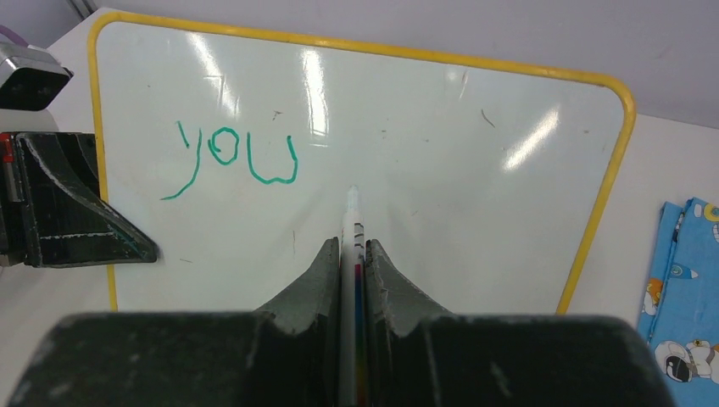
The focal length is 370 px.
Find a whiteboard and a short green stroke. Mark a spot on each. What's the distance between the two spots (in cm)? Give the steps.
Whiteboard: pixel (475, 143), depth ≈ 22.5 cm
Short green stroke: pixel (225, 131), depth ≈ 25.0 cm
Gap across the image ≈ 16.3 cm
Depth gap = 25.0 − 22.5 = 2.5 cm
Distance = √(gap across the image² + depth gap²) = √(16.3² + 2.5²) = 16.5 cm
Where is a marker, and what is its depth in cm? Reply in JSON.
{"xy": [353, 343], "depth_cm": 10.3}
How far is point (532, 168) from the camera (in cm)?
22.4
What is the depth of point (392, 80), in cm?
22.4
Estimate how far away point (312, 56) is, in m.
0.23
